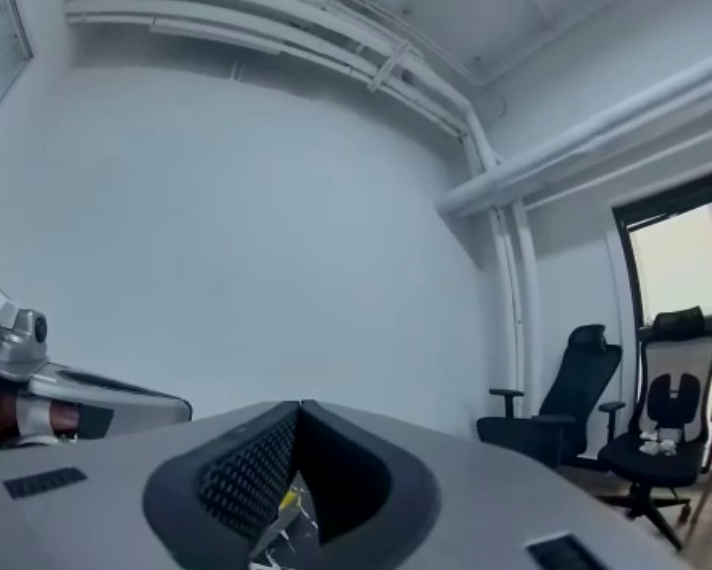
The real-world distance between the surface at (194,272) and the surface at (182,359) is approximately 0.382 meters.
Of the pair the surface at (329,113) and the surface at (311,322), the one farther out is the surface at (329,113).
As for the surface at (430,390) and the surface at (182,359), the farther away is the surface at (430,390).
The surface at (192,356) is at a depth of 0.854 meters.
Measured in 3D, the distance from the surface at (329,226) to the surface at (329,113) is 0.878 meters.
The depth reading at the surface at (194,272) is 0.913 meters.
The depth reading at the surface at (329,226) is 1.315 meters.
